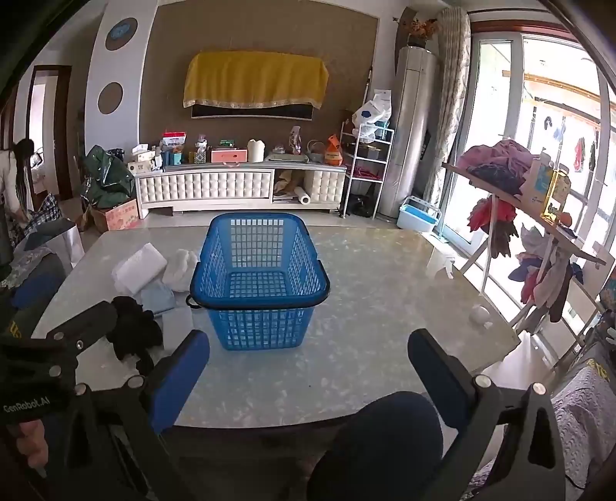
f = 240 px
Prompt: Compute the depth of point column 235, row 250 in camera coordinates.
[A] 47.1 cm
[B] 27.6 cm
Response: A

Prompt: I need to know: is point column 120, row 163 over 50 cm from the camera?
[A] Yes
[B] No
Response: A

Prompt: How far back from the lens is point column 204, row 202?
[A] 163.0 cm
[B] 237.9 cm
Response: A

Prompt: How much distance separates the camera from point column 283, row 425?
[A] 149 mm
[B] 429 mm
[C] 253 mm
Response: C

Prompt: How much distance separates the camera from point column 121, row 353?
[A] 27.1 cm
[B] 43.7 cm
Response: A

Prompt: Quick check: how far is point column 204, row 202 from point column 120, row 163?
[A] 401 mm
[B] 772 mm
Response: B

